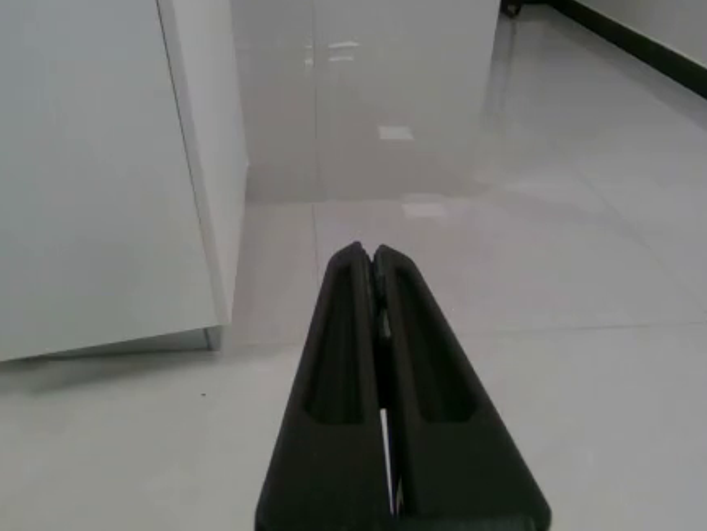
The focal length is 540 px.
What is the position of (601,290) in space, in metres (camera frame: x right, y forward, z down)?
(0.485, 1.048, 0.049)

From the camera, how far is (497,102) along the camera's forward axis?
5.485 ft

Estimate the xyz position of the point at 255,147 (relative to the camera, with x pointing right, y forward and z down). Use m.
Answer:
(-0.237, 1.278, -0.283)

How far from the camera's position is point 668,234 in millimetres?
1179

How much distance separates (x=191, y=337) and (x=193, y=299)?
0.423 ft

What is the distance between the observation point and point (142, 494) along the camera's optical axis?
73.1 cm

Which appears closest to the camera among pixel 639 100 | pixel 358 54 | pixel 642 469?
pixel 642 469

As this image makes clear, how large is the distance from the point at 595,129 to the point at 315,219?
34.75 inches

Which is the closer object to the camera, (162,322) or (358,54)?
(162,322)

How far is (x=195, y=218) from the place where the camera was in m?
0.720

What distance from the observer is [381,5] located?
1.102 meters

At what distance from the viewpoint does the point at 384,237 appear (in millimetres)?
1154

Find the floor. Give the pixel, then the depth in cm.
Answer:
(598, 227), 119.5 cm

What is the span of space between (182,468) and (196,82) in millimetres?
540

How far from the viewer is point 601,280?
3.505ft

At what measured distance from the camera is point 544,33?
7.057 ft

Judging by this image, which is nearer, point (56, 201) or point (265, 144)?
point (56, 201)

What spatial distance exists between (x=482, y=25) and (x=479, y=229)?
1.434 ft
